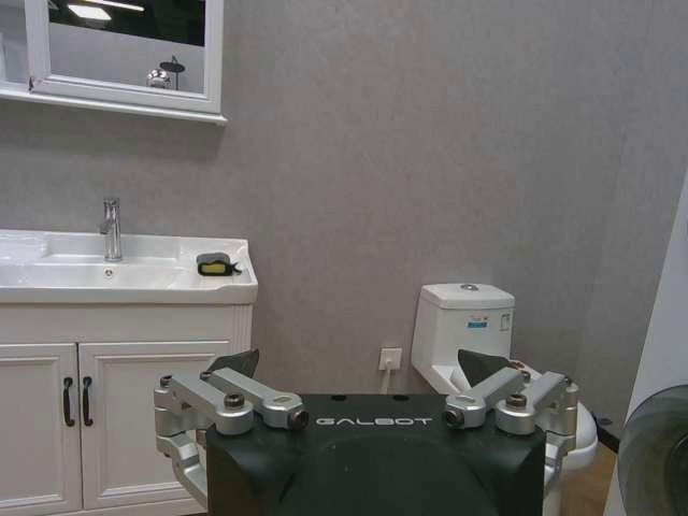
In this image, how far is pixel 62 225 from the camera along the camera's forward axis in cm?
128.6

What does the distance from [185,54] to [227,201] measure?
17.67 inches

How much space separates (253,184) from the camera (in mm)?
1409

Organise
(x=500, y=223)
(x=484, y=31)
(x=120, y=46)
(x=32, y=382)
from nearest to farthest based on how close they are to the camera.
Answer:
1. (x=32, y=382)
2. (x=120, y=46)
3. (x=484, y=31)
4. (x=500, y=223)

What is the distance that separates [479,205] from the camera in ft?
5.400

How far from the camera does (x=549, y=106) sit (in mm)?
1635

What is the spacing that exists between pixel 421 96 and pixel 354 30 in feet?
1.052

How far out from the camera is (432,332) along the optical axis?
153.5 cm

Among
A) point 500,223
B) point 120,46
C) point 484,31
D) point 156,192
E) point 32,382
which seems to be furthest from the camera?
point 500,223

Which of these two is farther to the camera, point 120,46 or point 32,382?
point 120,46

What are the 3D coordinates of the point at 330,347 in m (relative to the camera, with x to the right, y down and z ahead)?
(-0.028, 0.330, 1.616)

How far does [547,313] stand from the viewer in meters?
1.851

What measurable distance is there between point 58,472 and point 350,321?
98.1cm

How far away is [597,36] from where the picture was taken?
1626mm

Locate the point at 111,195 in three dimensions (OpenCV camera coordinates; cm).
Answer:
(-70.4, -20.7, 130.3)

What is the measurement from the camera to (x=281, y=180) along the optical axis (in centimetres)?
143.1

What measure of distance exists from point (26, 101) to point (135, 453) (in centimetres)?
102.1

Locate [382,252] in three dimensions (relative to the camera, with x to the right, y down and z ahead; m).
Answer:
(0.166, -0.036, 1.583)

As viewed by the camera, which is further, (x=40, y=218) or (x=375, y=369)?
(x=375, y=369)

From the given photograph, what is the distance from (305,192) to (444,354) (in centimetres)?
76.4

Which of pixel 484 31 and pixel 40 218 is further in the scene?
pixel 484 31

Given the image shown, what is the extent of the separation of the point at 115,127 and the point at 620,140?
1933mm

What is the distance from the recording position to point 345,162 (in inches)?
58.08
